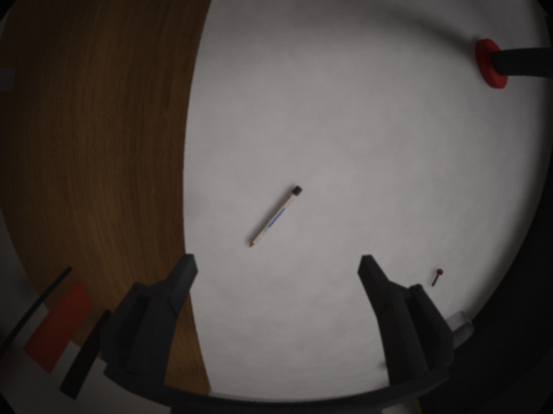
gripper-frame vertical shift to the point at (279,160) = 0.031m up.
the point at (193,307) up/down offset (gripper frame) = 0.227m down.
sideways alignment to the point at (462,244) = 0.364m right.
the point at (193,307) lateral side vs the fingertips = Left.
